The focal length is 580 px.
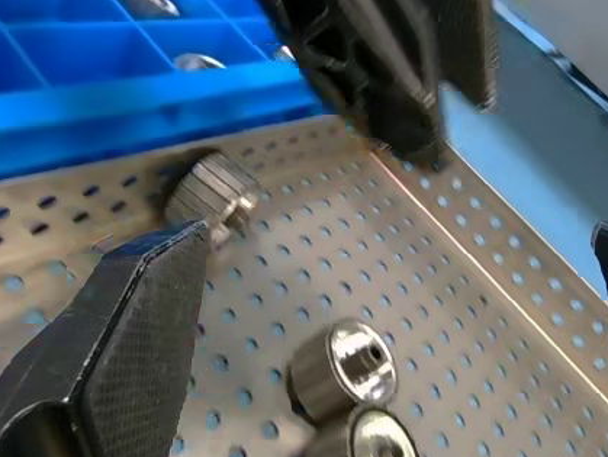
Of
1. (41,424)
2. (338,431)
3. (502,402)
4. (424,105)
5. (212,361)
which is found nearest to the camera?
(41,424)

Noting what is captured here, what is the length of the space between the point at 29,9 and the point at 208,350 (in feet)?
0.59

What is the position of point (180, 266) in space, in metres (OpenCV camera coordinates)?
(-0.019, 0.006, 0.092)

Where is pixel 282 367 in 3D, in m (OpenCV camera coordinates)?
(-0.008, 0.052, 0.221)

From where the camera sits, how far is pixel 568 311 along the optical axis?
0.962ft

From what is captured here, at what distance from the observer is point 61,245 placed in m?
0.21

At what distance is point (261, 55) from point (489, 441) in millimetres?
206

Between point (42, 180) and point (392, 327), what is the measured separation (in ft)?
0.51

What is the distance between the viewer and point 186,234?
0.10 m

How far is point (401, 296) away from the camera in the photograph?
27.4 cm

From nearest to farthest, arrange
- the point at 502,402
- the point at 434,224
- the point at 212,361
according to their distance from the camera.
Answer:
the point at 212,361 < the point at 502,402 < the point at 434,224

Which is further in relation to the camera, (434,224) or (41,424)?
(434,224)

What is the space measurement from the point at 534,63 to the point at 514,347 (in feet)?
1.37

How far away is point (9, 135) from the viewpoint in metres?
0.17

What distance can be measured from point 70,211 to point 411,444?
0.14m

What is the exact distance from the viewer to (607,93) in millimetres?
594

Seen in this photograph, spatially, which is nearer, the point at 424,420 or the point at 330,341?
the point at 330,341

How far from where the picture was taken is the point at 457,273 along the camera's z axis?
0.30 m

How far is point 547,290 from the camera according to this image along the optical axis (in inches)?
11.70

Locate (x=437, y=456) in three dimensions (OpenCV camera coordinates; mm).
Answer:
(52, 88, 226)

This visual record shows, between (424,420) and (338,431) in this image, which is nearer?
(338,431)

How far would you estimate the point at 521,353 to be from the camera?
0.29m
